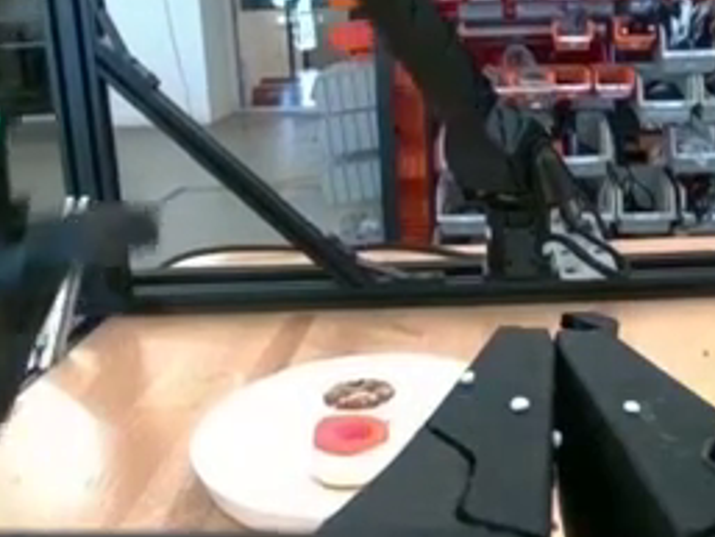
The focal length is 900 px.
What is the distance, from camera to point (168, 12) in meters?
4.395

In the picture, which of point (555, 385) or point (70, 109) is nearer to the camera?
point (555, 385)

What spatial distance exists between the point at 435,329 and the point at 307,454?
227 mm

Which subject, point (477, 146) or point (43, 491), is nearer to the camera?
point (43, 491)

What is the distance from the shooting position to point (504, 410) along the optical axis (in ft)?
0.256

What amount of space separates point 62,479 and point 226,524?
11.9cm

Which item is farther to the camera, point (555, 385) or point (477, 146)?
point (477, 146)

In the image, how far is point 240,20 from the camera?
4483 mm

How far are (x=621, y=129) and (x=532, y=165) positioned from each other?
60.98 inches

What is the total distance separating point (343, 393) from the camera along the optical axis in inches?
22.46

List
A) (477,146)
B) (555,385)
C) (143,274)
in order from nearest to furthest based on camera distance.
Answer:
(555,385)
(477,146)
(143,274)

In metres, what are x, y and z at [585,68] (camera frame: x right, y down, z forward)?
(0.576, -0.504, 2.176)

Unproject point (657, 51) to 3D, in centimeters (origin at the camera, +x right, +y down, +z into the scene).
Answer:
(74.3, -53.5, 211.1)

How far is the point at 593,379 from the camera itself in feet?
0.278

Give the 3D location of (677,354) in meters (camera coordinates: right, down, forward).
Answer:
(0.230, 0.062, 0.627)

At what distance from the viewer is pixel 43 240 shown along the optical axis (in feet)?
1.242

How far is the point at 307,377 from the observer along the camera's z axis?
23.45 inches

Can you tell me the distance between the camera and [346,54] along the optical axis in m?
2.614

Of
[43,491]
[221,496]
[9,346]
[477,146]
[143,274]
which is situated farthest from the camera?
[143,274]

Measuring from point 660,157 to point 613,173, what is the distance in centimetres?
12.3

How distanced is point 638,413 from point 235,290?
743mm

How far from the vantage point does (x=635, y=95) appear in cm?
213.0

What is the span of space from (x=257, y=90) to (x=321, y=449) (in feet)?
13.693
